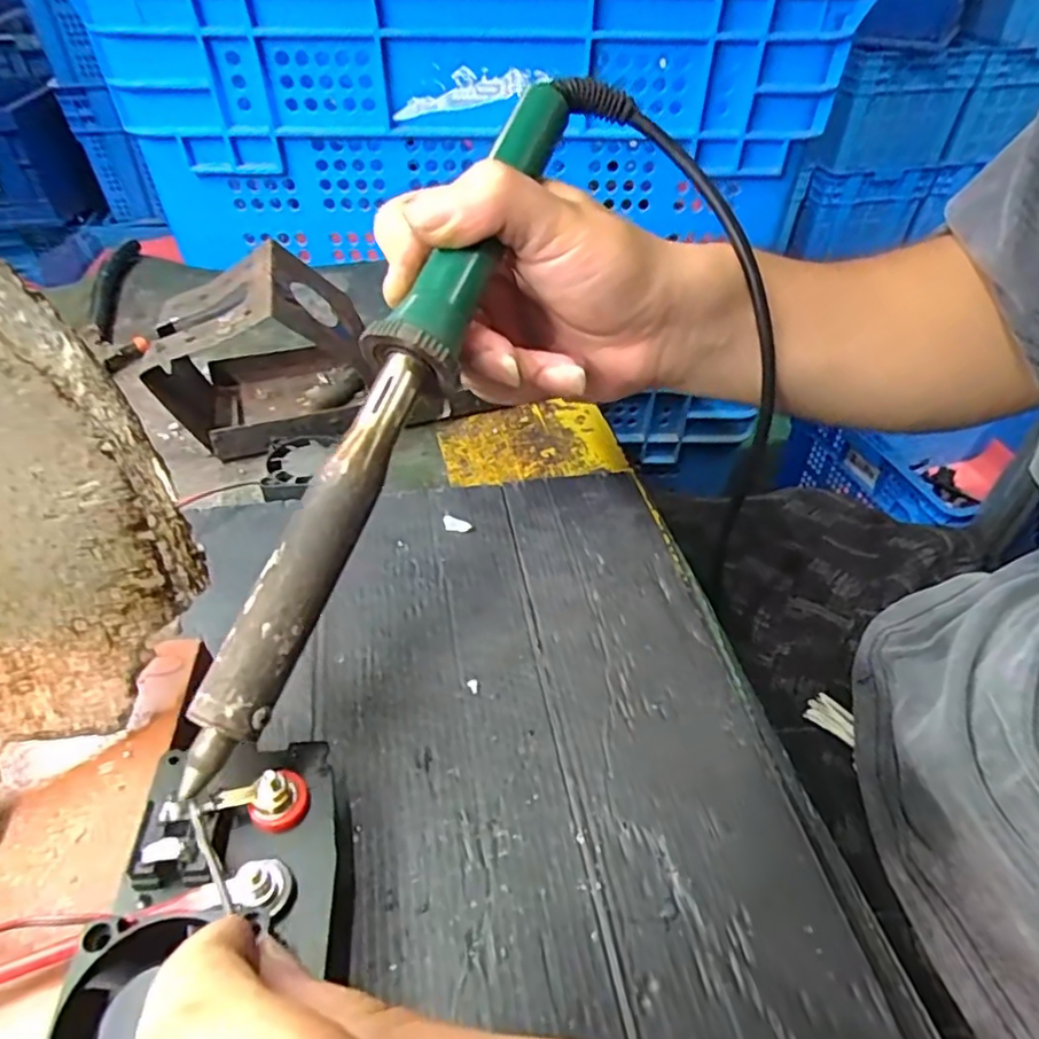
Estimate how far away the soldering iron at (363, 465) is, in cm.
21.6
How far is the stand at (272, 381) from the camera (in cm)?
33.8
